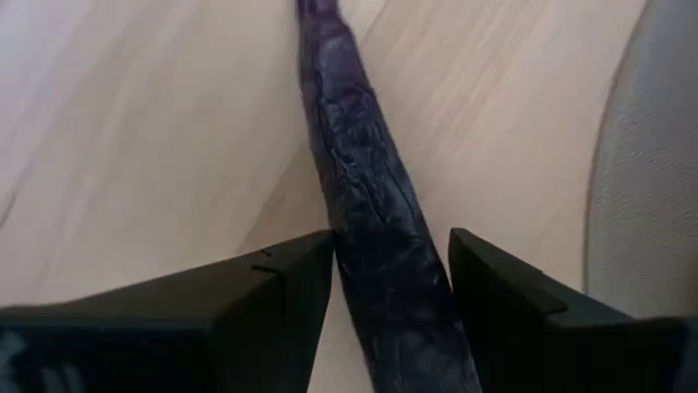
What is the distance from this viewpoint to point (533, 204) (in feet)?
0.423

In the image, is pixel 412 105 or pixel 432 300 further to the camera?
pixel 412 105

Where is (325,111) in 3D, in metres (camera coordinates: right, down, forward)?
(-0.007, -0.025, 0.102)

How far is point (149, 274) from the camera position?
114 millimetres

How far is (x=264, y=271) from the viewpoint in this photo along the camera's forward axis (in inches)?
2.54

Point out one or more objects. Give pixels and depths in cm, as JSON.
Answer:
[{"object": "eggplant", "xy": [365, 207], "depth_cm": 9.8}]

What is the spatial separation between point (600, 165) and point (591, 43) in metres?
0.044

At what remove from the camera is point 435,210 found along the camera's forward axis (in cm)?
12.5

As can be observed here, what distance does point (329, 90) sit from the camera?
10.2cm

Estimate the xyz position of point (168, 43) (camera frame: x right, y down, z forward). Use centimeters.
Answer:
(-5.6, -4.8, 10.8)

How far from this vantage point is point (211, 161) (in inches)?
4.47

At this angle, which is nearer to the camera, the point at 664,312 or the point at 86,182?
the point at 86,182

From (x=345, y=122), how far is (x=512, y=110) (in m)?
0.063

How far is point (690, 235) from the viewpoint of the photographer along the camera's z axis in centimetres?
13.8

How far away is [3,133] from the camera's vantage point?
10.6 cm

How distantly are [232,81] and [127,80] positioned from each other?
3.2cm

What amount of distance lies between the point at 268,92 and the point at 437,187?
0.215ft

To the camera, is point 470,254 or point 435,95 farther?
point 435,95
